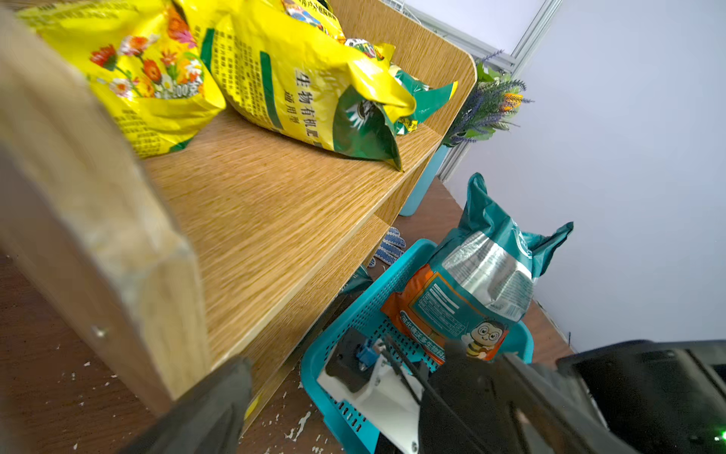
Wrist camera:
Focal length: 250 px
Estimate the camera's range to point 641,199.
57.8 cm
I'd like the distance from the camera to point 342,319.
34.5 cm
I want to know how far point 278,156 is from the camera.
15.4 cm
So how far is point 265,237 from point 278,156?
6.1 cm
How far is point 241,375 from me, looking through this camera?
9.3 cm
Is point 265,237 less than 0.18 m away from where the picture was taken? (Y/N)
Y
